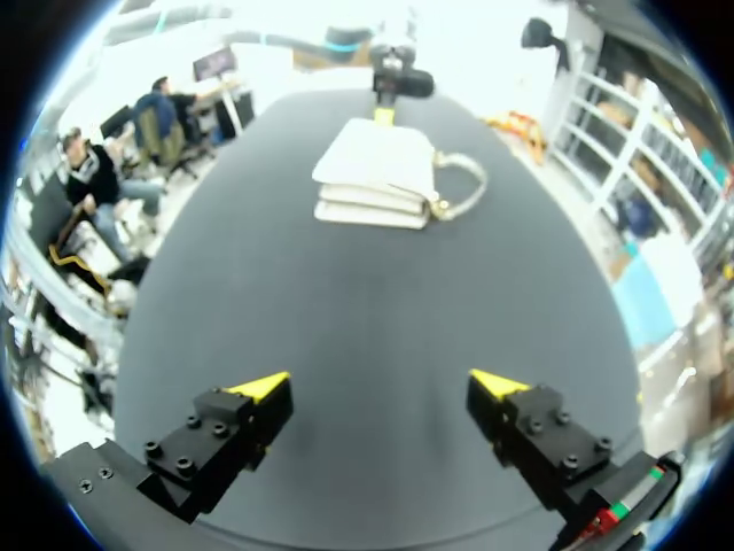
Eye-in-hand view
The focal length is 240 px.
How much distance separates the camera from point <482, 458>?
A) 4 cm
B) 8 cm
C) 2 cm
D) 15 cm
D)

Checking: how far is point <288, 257> from my camera right now?
A) 25 cm
B) 13 cm
A)

From the camera, how far is point <317, 285>?
A) 11 cm
B) 23 cm
C) 5 cm
D) 2 cm
B)

i need the depth for point <451, 288>
A) 53 cm
B) 24 cm
C) 5 cm
D) 11 cm
B)

